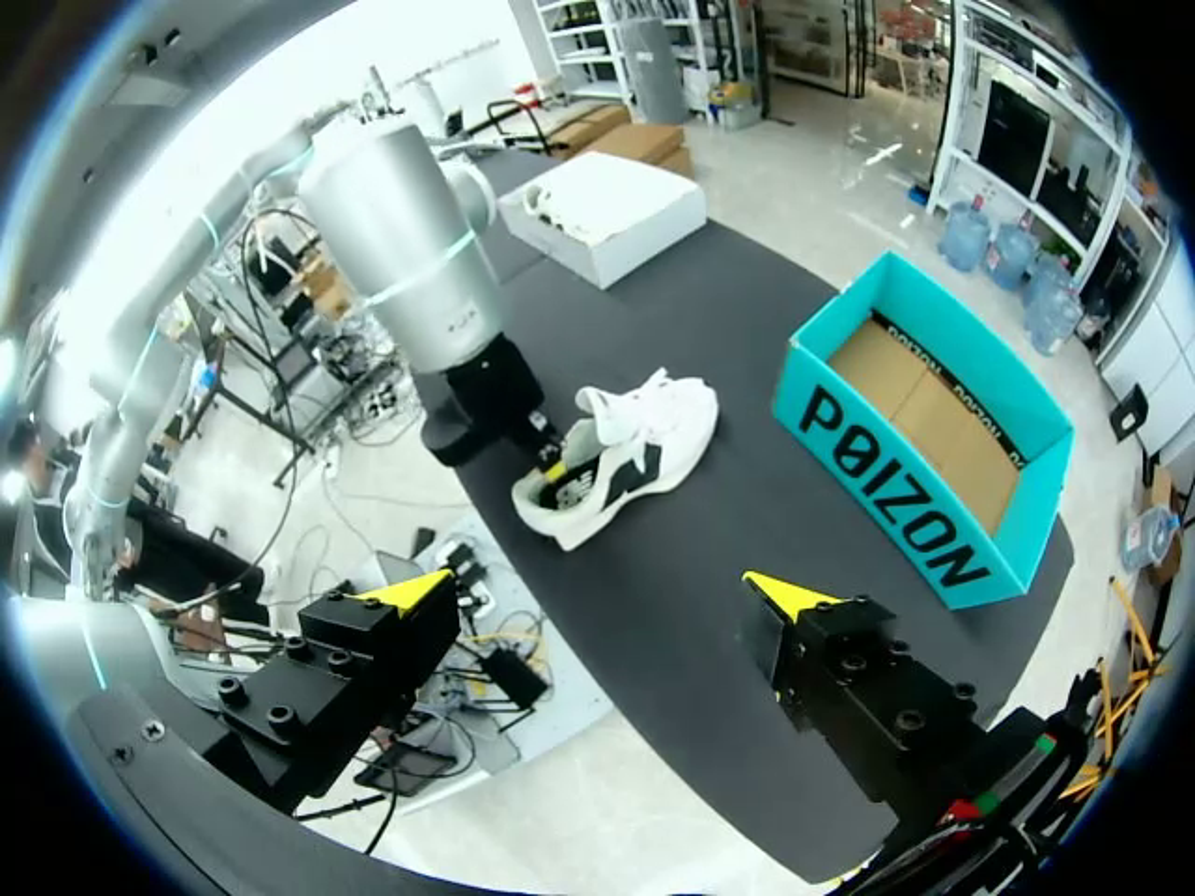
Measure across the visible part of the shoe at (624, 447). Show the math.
True size ~ 24.5 cm
Edge pixels: (559, 541), (671, 380)
Size in pixels = sqrt((671 - 559)**2 + (541 - 380)**2) = 196 px
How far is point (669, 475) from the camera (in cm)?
48.9
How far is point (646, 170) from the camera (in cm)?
71.7
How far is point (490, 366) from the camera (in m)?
0.306
